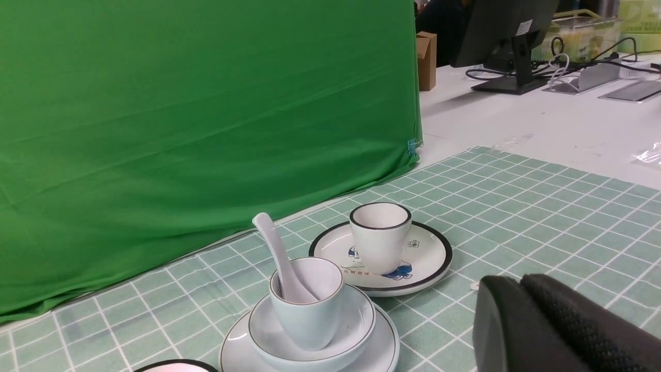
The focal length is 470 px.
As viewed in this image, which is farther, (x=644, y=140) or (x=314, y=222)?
(x=644, y=140)

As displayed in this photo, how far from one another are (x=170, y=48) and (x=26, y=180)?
23.6cm

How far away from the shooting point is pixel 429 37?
163.9 centimetres

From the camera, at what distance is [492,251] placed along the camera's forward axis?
64.9 centimetres

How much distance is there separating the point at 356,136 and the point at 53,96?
18.99 inches

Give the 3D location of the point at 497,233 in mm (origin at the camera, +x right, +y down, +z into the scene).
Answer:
(245, 62, 693)

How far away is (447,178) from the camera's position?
0.899 meters

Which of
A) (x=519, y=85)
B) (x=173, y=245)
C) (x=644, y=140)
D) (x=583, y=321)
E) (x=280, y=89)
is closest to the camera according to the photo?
(x=583, y=321)

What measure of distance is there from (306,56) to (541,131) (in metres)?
0.670

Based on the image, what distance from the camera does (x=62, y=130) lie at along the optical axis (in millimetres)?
559

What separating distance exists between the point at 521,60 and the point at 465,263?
1.233 metres

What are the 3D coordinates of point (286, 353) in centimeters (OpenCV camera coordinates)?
(-4.7, 16.4, 47.6)

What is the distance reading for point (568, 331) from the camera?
91 mm

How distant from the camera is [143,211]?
0.645 m

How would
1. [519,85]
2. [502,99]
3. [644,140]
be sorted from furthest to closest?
1. [519,85]
2. [502,99]
3. [644,140]

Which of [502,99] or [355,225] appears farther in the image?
[502,99]

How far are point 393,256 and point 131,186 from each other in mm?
358

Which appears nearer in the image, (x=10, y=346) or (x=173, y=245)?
(x=10, y=346)

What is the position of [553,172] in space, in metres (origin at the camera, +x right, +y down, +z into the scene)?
(0.418, -0.035, 0.887)

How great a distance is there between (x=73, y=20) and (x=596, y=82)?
1.555 meters

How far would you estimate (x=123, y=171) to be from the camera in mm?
616

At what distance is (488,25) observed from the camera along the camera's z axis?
4.956ft

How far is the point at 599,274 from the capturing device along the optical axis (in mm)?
585
